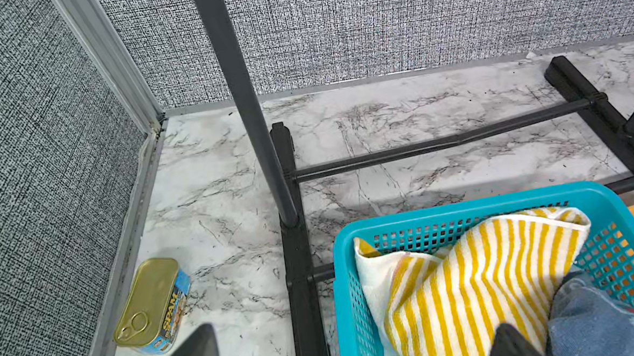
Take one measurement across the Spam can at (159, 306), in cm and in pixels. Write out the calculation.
Actual span ≈ 6.6 cm
Edges: (128, 296), (182, 313)
Apparent span = √((182 - 128)² + (313 - 296)²) = 57 px
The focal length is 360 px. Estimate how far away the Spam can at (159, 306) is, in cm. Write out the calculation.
Distance from the camera = focal length × actual span / apparent span = 360 × 6.6 / 57 = 41.7 cm
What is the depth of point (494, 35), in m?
0.74
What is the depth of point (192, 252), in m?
0.51
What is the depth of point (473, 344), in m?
0.08
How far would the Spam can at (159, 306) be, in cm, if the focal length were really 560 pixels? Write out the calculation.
Distance from the camera = focal length × actual span / apparent span = 560 × 6.6 / 57 = 64.8 cm
